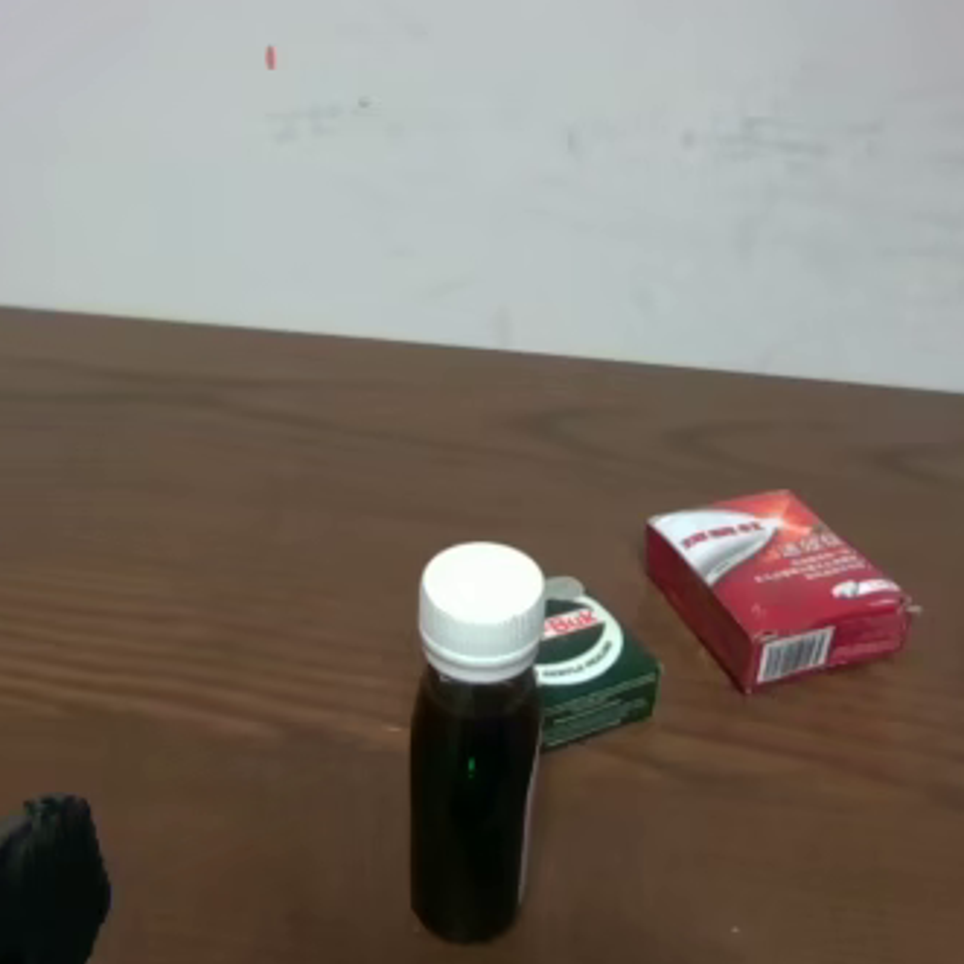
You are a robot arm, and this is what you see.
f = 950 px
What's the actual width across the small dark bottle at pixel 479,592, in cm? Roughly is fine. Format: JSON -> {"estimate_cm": 3}
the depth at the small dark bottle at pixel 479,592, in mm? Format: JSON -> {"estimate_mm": 214}
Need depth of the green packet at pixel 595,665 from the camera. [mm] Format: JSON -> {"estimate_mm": 324}
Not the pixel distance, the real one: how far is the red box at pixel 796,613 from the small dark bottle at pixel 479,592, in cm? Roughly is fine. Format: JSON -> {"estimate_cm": 17}
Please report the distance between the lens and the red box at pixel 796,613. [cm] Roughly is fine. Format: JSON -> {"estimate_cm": 35}
